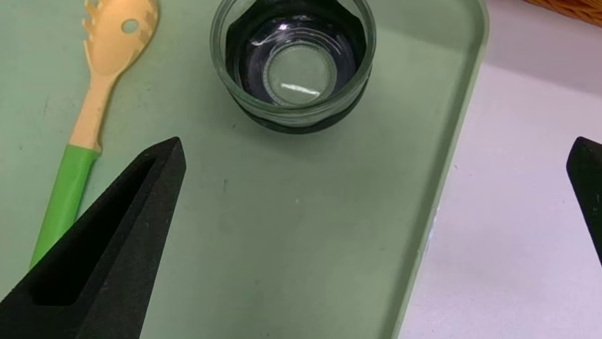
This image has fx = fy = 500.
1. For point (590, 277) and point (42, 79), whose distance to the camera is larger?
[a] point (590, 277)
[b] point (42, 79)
b
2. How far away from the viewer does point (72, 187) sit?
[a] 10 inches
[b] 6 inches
a
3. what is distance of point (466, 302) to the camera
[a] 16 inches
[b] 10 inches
b
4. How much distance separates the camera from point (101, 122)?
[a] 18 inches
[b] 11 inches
b
